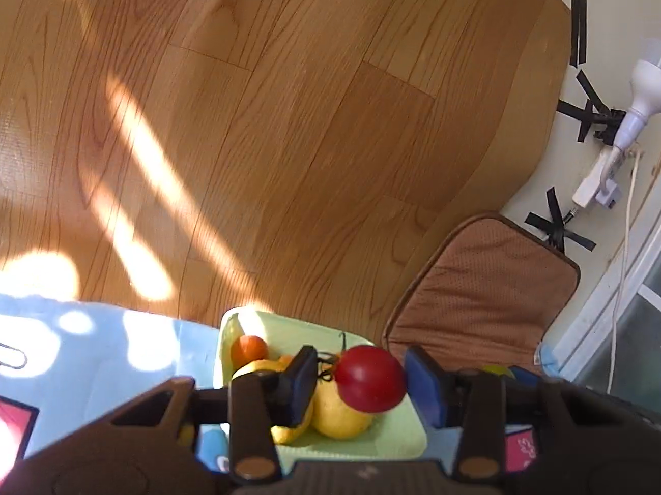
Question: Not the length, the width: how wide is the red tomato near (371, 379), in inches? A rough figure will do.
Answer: about 1 inch

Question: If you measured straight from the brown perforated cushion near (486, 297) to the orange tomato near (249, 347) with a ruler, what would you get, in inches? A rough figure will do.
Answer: about 15 inches

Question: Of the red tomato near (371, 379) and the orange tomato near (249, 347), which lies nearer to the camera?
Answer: the red tomato

